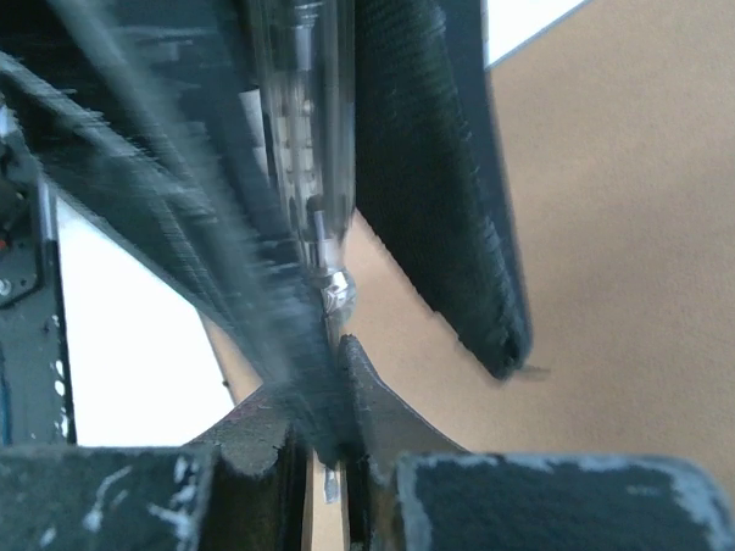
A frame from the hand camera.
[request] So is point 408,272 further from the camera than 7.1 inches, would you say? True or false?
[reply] False.
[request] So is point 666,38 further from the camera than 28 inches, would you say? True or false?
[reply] False.
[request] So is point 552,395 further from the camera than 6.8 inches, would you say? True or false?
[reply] True.
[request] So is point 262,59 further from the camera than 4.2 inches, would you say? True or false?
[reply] False.
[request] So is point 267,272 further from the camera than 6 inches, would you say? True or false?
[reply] False.
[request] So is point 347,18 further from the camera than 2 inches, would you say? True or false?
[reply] True.
